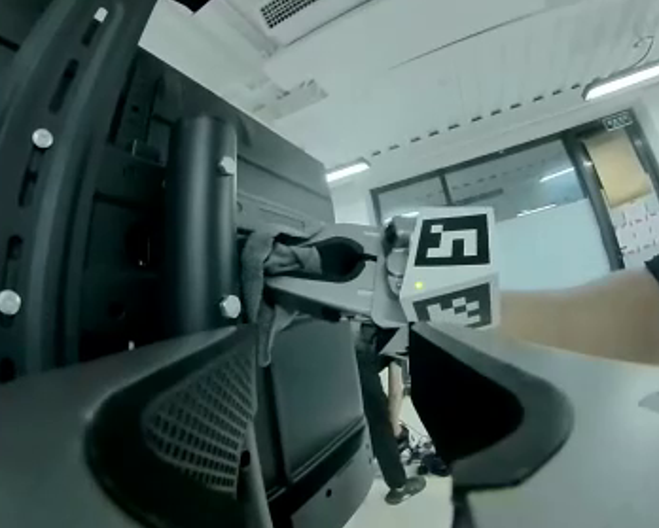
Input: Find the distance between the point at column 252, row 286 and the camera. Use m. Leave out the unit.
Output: 0.234
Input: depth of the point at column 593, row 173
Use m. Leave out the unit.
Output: 2.511
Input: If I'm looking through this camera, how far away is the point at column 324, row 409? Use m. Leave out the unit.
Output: 0.473
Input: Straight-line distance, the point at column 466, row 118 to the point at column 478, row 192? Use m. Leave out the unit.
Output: 0.968
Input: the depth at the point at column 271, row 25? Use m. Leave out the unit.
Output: 1.054
